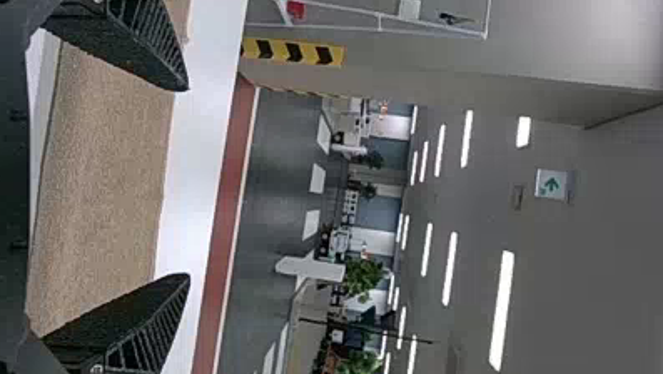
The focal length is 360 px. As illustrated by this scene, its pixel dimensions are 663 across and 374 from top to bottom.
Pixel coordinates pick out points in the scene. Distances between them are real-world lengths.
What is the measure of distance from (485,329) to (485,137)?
2710mm

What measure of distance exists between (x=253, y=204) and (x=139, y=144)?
3175 mm

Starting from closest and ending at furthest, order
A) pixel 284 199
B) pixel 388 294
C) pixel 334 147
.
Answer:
1. pixel 284 199
2. pixel 334 147
3. pixel 388 294

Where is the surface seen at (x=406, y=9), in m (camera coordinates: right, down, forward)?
(0.447, -1.058, 2.126)

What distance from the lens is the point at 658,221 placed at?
6.576 ft

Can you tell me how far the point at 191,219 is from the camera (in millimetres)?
546

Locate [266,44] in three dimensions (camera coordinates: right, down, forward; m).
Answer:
(-0.401, -0.881, 2.215)

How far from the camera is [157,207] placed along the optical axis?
0.457 metres

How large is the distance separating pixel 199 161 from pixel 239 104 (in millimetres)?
2387

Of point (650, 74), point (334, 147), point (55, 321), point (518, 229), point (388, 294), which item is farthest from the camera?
point (388, 294)

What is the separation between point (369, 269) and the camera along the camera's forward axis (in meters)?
9.060

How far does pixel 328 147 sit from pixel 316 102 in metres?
2.319

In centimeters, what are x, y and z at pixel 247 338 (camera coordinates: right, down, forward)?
(-90.2, 163.5, 393.9)

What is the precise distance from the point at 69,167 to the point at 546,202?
3676 millimetres

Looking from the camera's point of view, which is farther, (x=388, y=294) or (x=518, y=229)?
(x=388, y=294)

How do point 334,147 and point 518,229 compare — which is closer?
point 518,229

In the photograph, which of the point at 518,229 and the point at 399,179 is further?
the point at 399,179

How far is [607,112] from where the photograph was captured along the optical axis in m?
2.370

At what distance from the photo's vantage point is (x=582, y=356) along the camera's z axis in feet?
8.223

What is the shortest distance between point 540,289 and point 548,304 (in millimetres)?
178

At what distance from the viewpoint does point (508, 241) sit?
13.164 feet

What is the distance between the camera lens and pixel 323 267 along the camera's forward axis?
496.7 cm

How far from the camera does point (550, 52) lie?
2035 millimetres
